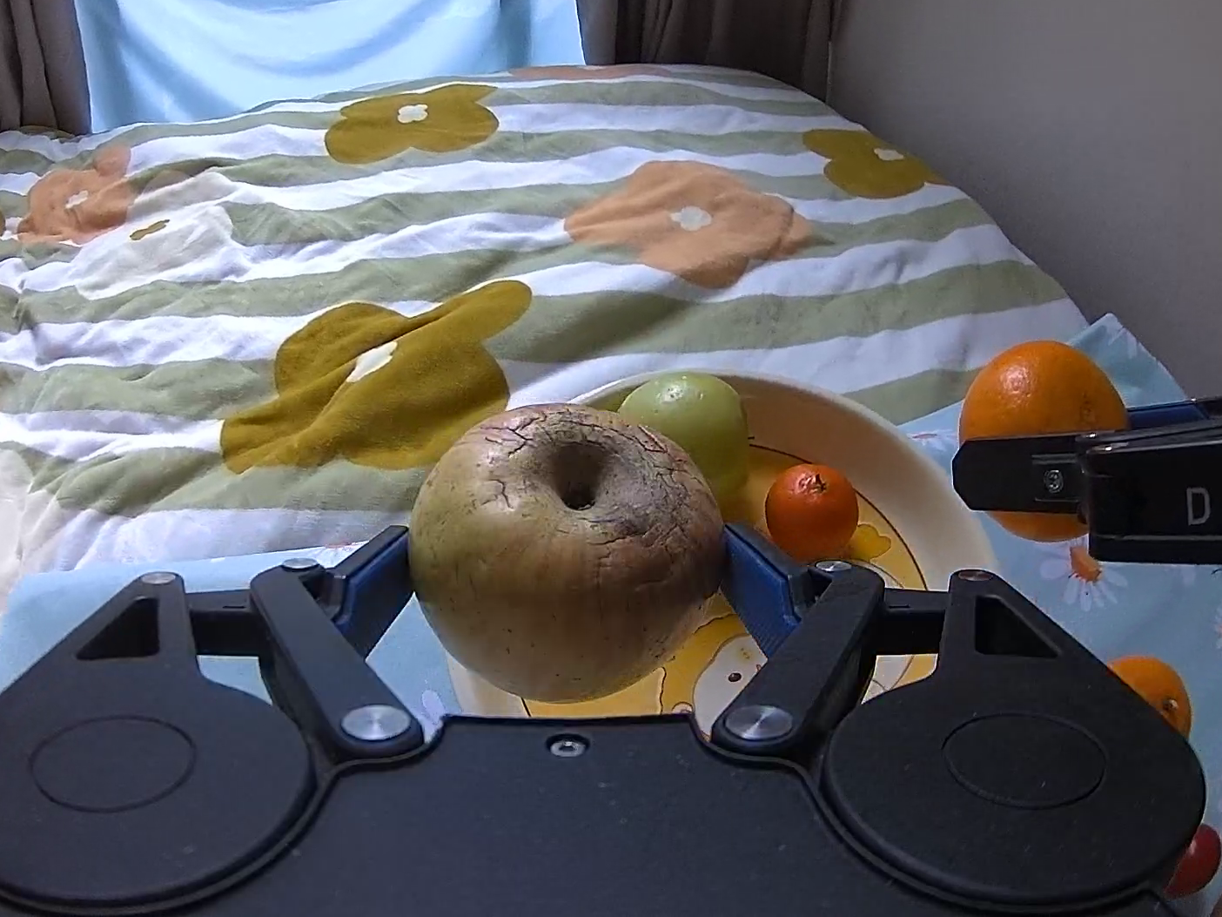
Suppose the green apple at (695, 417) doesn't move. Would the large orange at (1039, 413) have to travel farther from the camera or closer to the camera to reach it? farther
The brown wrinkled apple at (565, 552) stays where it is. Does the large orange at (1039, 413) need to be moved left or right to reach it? left
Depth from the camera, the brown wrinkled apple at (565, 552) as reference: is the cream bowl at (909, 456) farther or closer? farther
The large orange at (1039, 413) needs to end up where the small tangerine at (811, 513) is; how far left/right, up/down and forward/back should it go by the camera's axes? left 0.031 m, down 0.039 m, forward 0.090 m
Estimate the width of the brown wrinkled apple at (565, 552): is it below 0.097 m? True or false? true
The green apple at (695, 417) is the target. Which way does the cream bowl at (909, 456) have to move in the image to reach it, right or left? left
